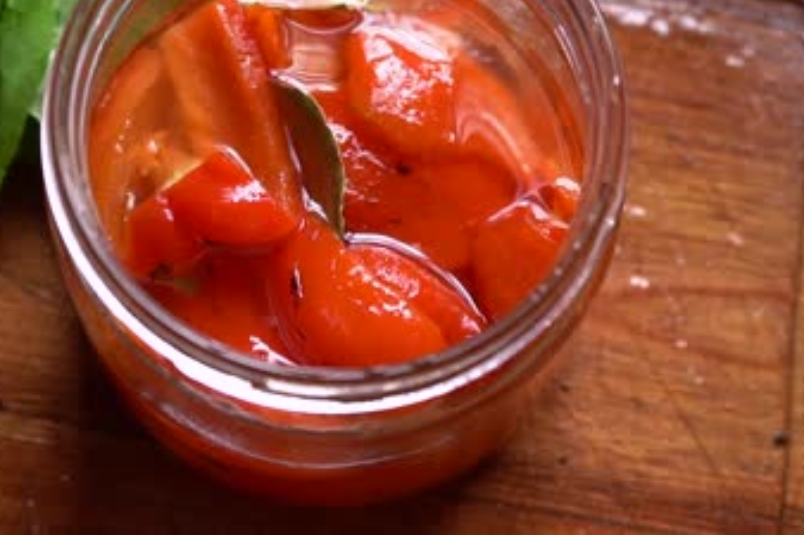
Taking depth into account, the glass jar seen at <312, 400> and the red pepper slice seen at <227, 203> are 42 millimetres apart.
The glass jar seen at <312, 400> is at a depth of 398 millimetres.
